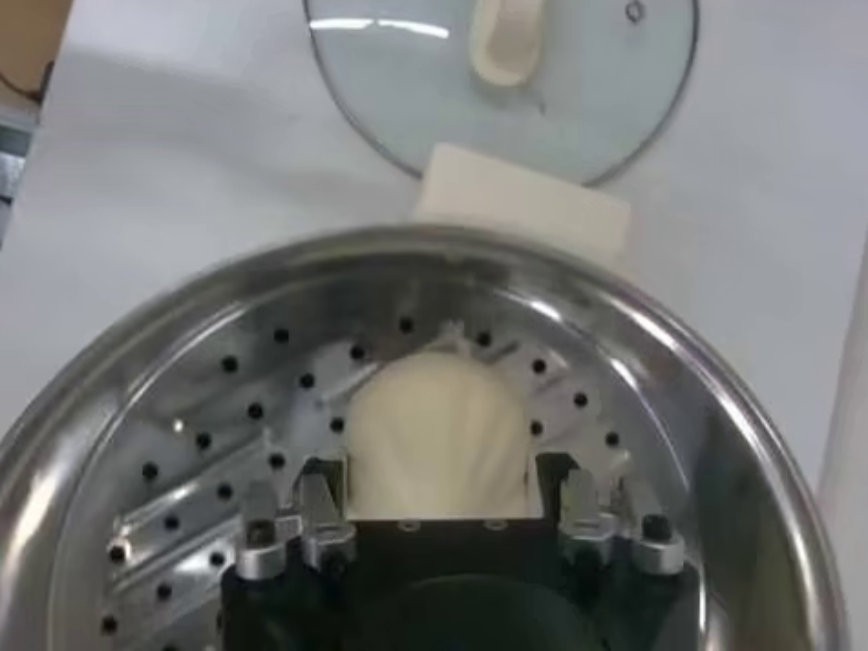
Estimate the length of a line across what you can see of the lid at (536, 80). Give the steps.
True span: about 25.5 cm
Opposite edges: (326, 80), (682, 80)
Apparent span = 682 - 326 = 356 px
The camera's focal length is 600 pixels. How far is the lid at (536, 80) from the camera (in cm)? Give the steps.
Distance = focal length * true span / apparent span = 600 * 25.5 / 356 = 43.0 cm
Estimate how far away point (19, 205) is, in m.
0.39
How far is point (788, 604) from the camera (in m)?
0.22
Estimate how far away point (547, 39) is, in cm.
42.6
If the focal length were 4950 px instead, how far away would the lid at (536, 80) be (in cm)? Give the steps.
Distance = focal length * true span / apparent span = 4950 * 25.5 / 356 = 354.6 cm
